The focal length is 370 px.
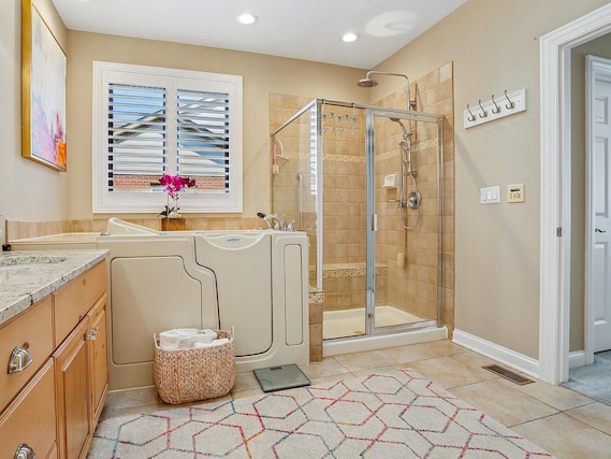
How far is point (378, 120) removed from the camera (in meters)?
3.02

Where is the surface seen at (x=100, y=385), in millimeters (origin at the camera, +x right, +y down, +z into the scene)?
(-964, 731, 1721)

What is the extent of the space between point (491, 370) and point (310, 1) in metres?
2.96

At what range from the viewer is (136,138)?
3.30m

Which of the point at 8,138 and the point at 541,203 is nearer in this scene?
the point at 8,138

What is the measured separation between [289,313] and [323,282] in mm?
592

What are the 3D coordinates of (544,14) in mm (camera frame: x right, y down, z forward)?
(1488, -1337, 2351)

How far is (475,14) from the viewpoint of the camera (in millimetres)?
2848

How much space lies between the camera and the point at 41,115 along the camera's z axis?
240cm

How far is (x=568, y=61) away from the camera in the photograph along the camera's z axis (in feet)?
7.52

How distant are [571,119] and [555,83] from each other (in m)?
0.32

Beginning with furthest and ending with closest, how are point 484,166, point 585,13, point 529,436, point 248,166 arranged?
point 248,166 > point 484,166 > point 585,13 > point 529,436

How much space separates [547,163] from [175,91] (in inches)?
119

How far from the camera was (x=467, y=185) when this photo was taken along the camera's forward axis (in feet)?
9.64

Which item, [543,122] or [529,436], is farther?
[543,122]

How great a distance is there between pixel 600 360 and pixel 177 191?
3.54 meters

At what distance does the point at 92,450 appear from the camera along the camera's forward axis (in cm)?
159

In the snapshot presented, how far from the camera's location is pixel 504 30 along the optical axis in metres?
2.62

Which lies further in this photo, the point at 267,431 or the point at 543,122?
the point at 543,122

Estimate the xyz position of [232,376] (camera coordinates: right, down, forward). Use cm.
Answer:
(-42, 84, 212)

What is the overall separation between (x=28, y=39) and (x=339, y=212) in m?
2.37

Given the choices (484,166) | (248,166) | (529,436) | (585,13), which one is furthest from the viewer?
(248,166)

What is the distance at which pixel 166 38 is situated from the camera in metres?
3.35
